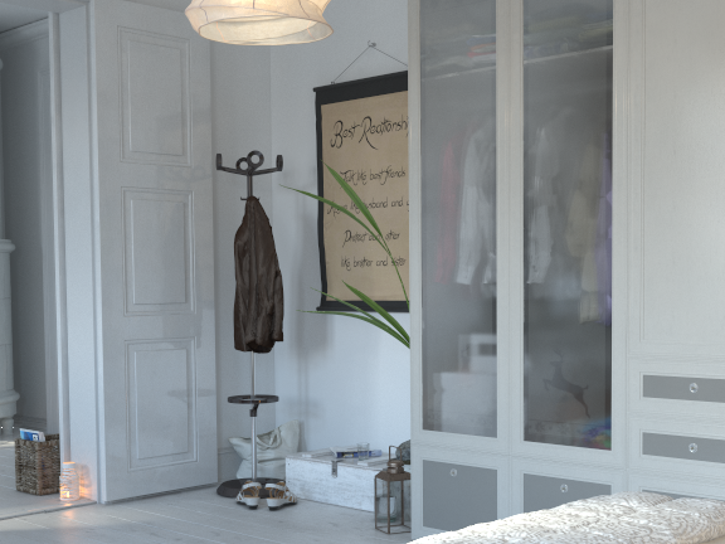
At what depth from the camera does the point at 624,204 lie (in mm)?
3716

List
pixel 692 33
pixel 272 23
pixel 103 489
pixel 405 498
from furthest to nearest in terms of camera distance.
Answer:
1. pixel 103 489
2. pixel 405 498
3. pixel 692 33
4. pixel 272 23

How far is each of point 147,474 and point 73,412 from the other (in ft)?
1.53

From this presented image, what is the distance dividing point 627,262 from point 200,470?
2.69 m

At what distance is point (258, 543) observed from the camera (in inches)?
172

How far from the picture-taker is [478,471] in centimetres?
413

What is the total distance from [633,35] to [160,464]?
9.90ft

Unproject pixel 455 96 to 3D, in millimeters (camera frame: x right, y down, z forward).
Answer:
(583, -1102, 7146)

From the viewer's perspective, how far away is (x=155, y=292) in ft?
17.6

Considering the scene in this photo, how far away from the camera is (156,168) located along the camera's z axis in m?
5.38

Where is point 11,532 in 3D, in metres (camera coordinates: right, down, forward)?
(-1.47, 1.09, 4.61)

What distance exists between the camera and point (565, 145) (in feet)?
22.0

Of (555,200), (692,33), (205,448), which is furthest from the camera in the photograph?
(555,200)

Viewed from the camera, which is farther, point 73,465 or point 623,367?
point 73,465

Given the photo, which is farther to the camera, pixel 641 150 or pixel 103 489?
pixel 103 489

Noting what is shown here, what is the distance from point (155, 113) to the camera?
212 inches

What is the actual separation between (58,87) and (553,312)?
3.14 m

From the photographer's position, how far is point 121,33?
5.27 m

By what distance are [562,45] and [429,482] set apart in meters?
3.43

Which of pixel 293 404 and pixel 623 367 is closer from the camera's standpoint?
pixel 623 367

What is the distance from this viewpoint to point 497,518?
407 cm

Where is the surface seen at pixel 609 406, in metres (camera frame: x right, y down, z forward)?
(1.42, 0.77, 6.40)

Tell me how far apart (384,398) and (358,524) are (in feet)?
2.96
